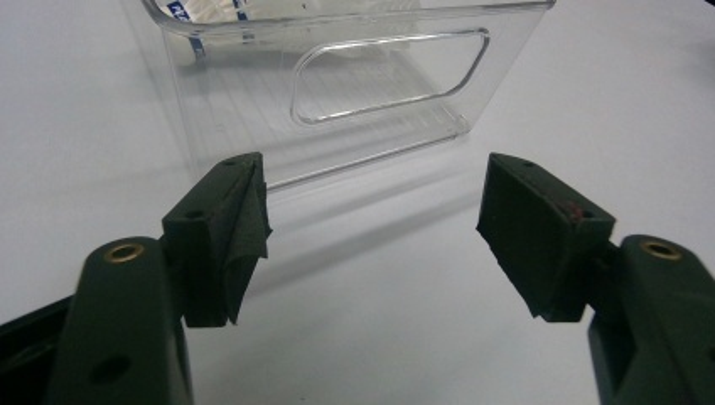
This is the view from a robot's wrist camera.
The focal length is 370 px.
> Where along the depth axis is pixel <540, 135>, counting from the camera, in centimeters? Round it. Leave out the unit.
23
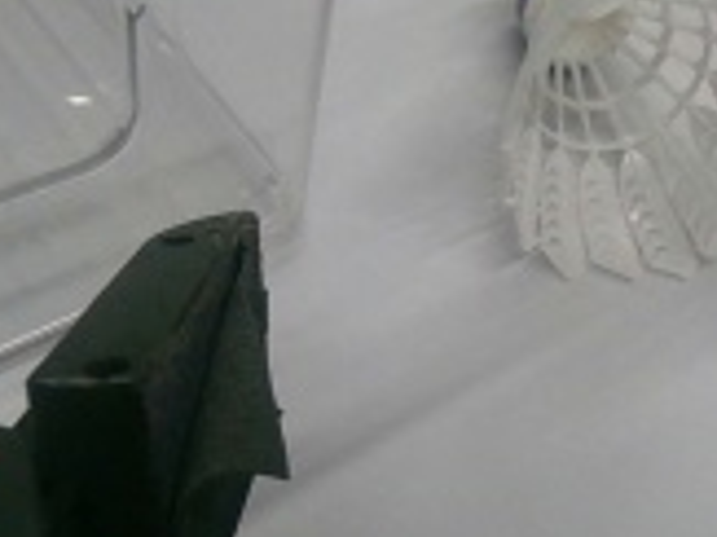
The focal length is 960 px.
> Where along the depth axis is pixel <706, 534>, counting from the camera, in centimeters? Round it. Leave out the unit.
16
